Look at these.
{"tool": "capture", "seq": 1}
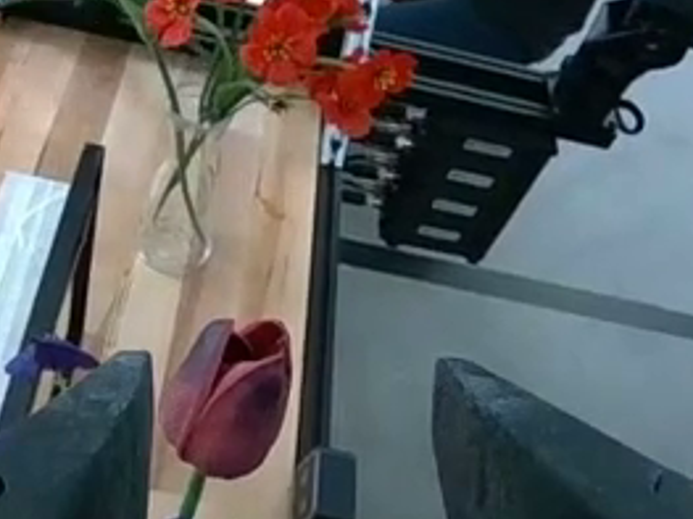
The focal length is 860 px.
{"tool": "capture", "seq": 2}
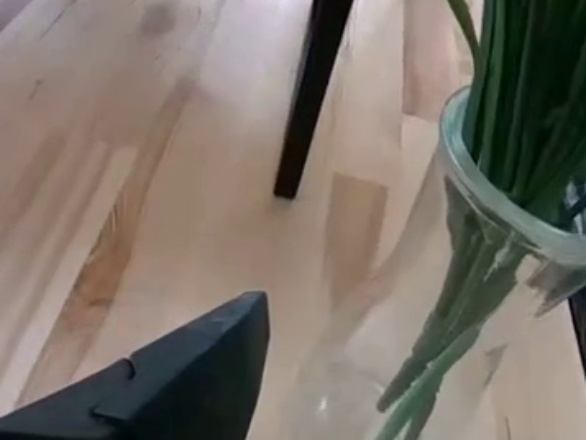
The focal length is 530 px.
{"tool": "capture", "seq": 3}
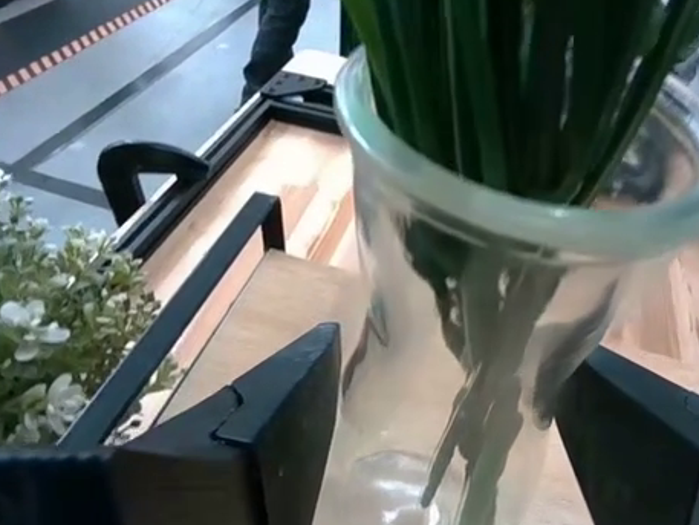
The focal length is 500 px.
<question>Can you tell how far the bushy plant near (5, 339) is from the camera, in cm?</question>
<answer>16cm</answer>
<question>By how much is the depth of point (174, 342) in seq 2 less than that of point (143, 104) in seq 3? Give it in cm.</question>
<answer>203cm</answer>
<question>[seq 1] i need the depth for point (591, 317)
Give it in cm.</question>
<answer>196cm</answer>
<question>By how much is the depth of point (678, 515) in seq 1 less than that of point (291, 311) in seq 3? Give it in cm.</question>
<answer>13cm</answer>
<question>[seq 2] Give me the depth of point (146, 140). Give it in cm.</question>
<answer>28cm</answer>
